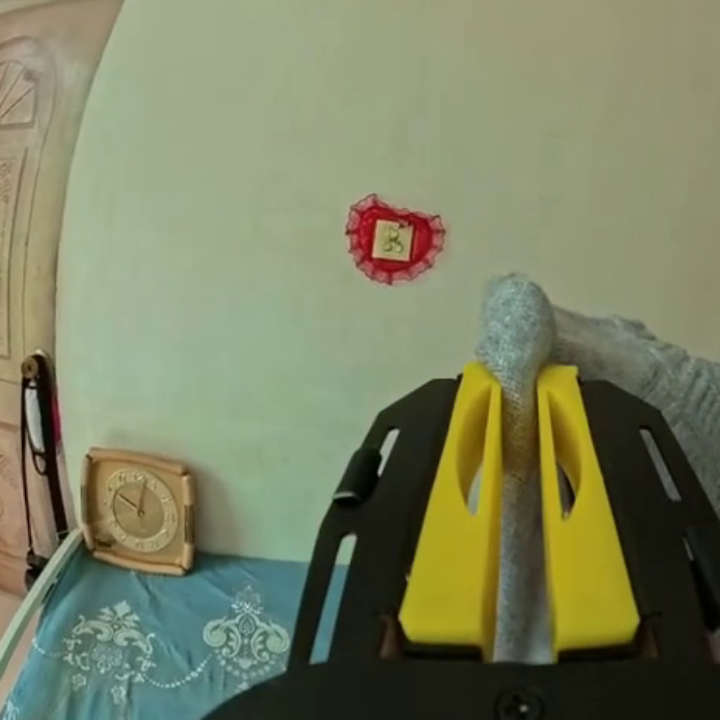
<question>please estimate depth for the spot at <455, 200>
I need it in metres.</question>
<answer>About 1.23 m from the camera.</answer>
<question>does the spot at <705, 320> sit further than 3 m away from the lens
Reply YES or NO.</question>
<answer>NO</answer>
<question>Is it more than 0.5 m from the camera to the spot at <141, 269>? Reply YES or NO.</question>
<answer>YES</answer>
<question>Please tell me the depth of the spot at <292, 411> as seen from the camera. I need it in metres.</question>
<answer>1.31 m or so.</answer>
